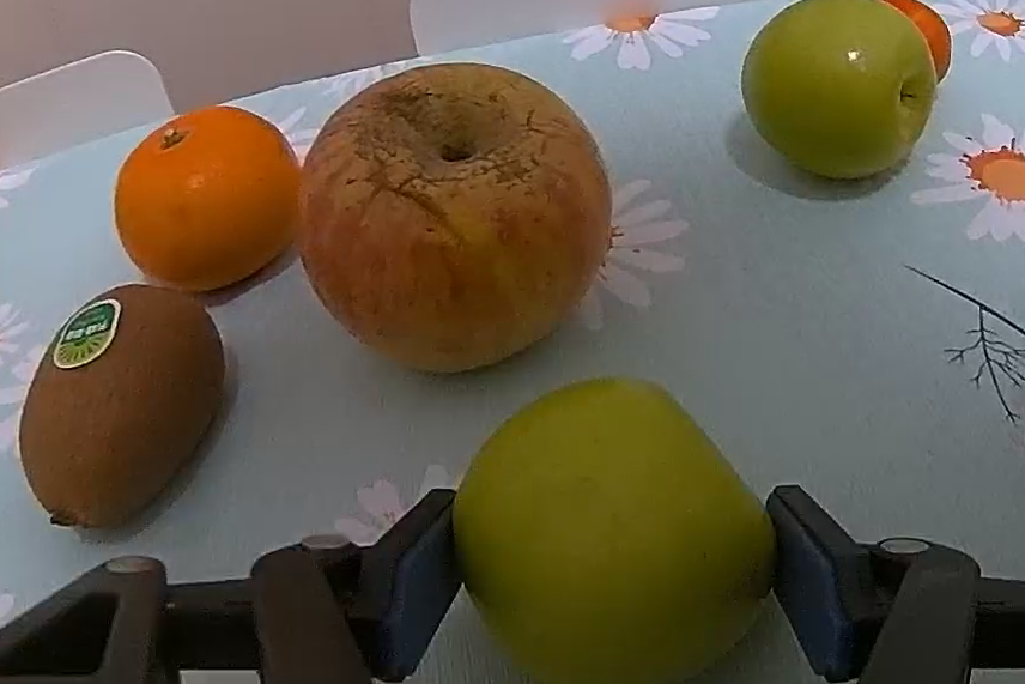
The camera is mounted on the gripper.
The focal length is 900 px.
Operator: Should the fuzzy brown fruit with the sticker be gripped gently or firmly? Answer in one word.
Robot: Gently
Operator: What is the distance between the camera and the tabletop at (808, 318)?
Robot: 8.7 inches
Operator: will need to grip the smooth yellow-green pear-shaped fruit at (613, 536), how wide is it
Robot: 1.7 inches
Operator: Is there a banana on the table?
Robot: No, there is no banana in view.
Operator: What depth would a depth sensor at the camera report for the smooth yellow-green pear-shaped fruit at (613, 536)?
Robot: 4.7 inches
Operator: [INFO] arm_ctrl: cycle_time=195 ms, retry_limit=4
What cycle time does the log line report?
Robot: The log line reports a cycle time of 195 ms.
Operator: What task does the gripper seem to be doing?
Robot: Picking up fruit
